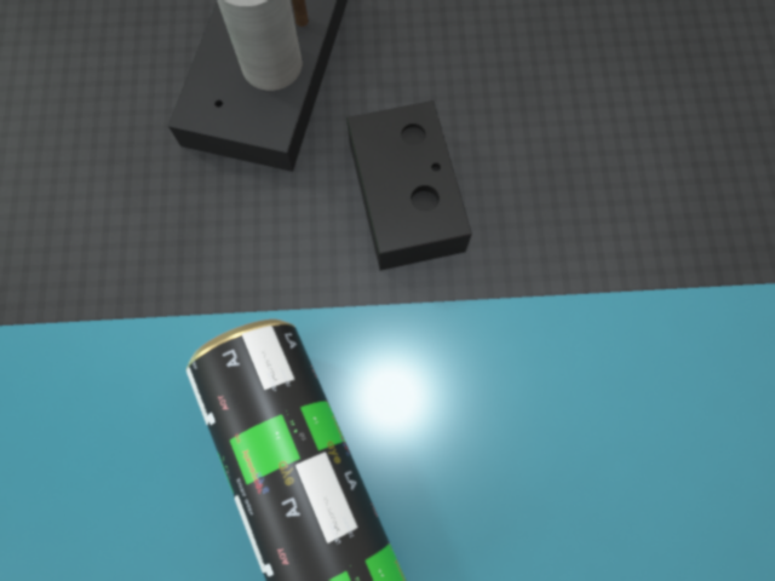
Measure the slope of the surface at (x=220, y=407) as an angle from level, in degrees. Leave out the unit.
34
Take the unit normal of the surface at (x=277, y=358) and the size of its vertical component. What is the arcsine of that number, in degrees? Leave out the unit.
55
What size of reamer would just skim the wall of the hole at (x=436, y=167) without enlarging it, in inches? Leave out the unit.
0.2
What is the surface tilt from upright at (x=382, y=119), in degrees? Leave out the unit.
90
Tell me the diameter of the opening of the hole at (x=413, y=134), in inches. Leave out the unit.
0.5
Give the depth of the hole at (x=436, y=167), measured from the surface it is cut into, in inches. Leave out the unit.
0.2
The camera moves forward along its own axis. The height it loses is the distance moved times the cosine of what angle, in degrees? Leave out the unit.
17
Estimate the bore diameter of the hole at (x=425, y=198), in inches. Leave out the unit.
0.6
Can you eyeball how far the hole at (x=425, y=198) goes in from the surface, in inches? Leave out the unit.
0.3
